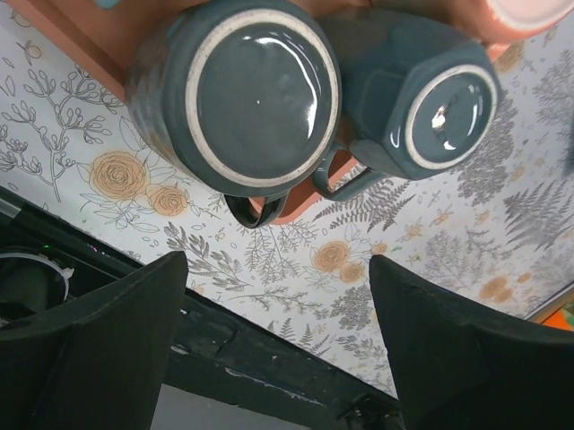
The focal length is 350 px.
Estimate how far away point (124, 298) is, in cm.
9.2
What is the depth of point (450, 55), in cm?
14.0
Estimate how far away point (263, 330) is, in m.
0.40
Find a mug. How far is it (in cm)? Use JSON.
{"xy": [421, 85], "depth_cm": 14.2}
